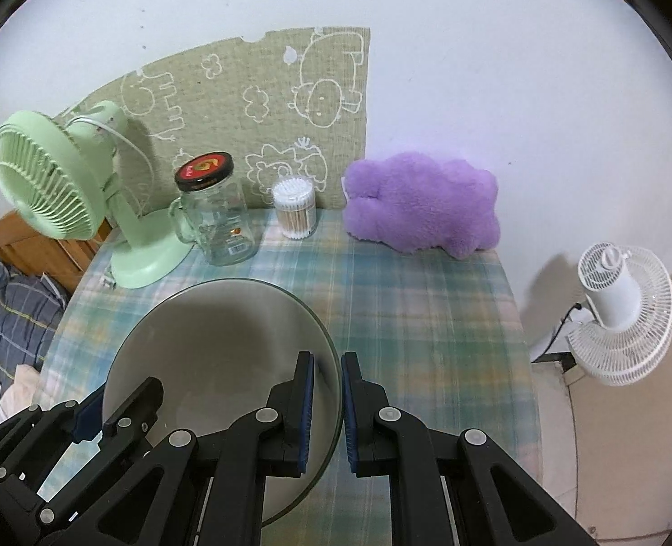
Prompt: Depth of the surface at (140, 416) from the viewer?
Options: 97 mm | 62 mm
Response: 97 mm

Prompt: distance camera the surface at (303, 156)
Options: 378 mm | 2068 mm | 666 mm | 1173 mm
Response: 378 mm

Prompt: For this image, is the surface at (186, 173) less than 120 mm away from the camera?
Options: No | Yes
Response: No

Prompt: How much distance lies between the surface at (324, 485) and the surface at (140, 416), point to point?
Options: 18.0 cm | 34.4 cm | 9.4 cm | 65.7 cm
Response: 18.0 cm

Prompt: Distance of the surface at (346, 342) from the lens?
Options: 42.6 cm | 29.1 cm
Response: 29.1 cm

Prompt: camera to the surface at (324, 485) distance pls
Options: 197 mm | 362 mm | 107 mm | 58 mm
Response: 197 mm

